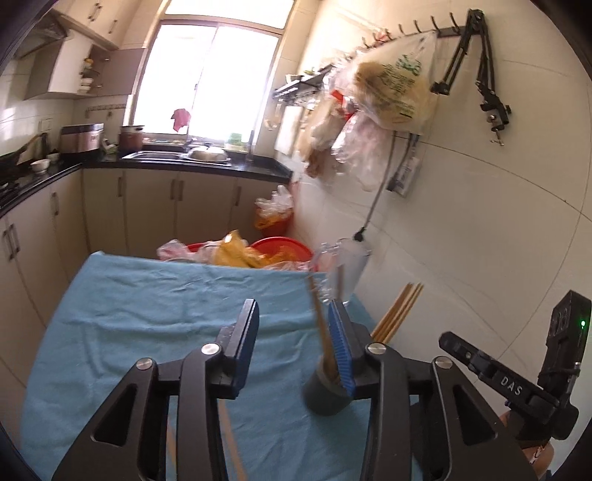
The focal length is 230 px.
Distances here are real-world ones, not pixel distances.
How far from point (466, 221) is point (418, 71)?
1.253ft

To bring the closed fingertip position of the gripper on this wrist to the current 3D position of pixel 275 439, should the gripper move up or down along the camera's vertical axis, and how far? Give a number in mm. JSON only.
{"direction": "down", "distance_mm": 223}

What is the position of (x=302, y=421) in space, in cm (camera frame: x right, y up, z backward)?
(1.2, -25.2, -25.8)

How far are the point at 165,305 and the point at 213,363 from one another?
384mm

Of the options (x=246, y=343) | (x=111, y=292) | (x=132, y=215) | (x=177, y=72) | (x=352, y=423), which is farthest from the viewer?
(x=177, y=72)

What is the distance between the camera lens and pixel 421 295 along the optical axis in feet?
1.66

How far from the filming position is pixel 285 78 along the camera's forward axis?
1498 mm

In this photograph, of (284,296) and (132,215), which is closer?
(284,296)

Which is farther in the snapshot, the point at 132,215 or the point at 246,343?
the point at 132,215

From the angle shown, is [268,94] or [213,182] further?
[268,94]

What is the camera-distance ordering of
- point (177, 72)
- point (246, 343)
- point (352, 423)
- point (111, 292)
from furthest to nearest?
point (177, 72)
point (111, 292)
point (352, 423)
point (246, 343)

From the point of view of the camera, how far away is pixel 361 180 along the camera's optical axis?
65.3 centimetres

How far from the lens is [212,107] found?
1.54 meters

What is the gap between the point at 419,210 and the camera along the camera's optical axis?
535mm

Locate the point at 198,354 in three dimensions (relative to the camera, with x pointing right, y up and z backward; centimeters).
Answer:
(-3.6, -4.1, -7.4)

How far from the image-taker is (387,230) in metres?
0.65

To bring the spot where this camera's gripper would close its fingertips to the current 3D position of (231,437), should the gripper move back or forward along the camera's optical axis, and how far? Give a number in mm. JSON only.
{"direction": "forward", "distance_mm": 78}

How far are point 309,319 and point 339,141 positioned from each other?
0.52m

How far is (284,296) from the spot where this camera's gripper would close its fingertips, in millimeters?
389

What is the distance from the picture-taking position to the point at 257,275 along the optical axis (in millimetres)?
552

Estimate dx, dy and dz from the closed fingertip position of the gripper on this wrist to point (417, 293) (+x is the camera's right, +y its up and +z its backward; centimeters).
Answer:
(16.7, -2.9, -14.2)

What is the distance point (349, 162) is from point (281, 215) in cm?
66.9

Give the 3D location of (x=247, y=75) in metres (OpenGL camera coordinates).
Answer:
(-0.390, 1.426, -1.478)

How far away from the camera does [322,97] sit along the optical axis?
0.93m

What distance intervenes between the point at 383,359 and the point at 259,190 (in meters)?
1.40

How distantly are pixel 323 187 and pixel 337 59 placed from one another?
1.907 feet

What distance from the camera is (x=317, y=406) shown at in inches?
10.43
